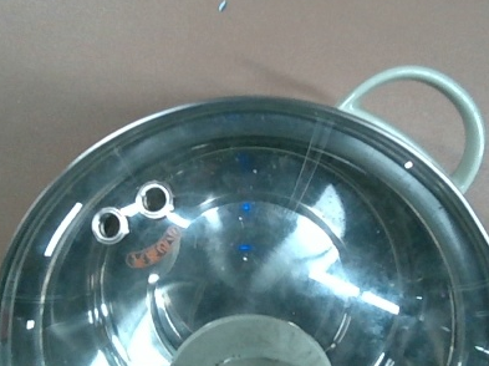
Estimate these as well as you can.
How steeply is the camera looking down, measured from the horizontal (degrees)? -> 84
